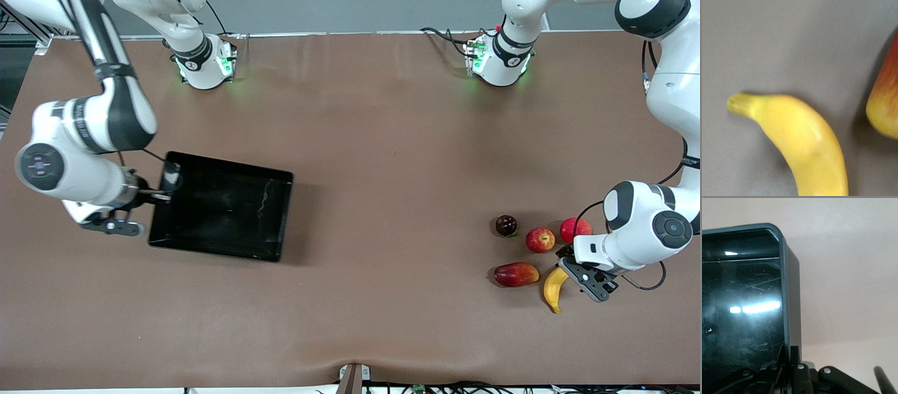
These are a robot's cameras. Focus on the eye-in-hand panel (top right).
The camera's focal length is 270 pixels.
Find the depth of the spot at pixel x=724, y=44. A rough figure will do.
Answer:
0.22 m
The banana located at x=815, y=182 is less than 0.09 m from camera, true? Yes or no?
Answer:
no
